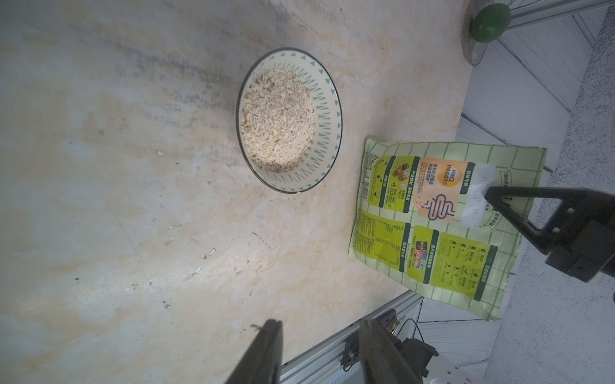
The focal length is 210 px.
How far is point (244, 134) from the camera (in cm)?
18.6
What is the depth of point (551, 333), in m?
0.509
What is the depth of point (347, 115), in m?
0.314
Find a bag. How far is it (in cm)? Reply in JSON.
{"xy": [430, 235], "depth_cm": 28.9}
